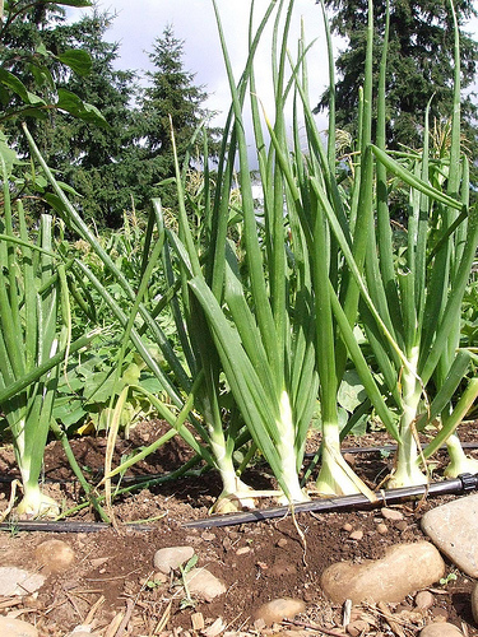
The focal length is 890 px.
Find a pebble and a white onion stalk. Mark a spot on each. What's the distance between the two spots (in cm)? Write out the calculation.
Pebble: at (385, 575), depth ≈ 96.4 cm
White onion stalk: at (408, 429), depth ≈ 110.3 cm
Difference across the image ≈ 14.9 cm
Depth difference = 110.3 - 96.4 = 13.9 cm
Distance = √(difference across the image² + depth difference²) = √(14.9² + 13.9²) = 20.4 cm
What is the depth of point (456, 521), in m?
1.007
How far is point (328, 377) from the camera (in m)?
1.088
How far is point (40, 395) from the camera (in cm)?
117.4
